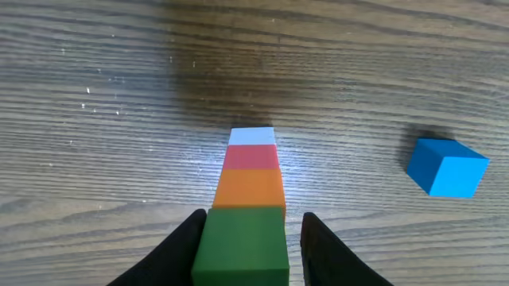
1. If someone who confuses left with right were asked to point at the object on the left here, which would they point at, the green cube at 241,258 or the blue cube at 448,167?
the blue cube
2. A scanner reads this picture one horizontal line at a time, beginning with the bottom line. Which of the blue cube at 448,167 or the green cube at 241,258 does it reach first?
the green cube
3. If the true camera distance of the green cube at 241,258 were mistakenly recorded as the distance of the blue cube at 448,167, would the recorded value for the blue cube at 448,167 be too low or too high?
too low
4. If the green cube at 241,258 and the blue cube at 448,167 traded places in a tray, with the green cube at 241,258 moving to where the blue cube at 448,167 is, which way in the image would the green cube at 241,258 move, left or right?
right
